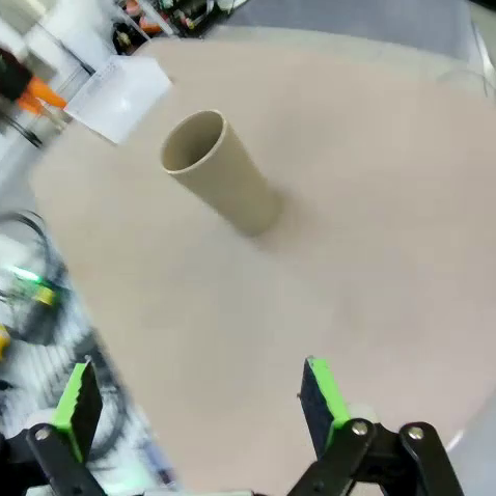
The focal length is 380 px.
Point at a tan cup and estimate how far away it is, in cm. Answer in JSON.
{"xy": [217, 169], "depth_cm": 37.1}
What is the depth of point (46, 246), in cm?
101.9
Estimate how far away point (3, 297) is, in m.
0.860
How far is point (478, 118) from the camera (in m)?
0.357
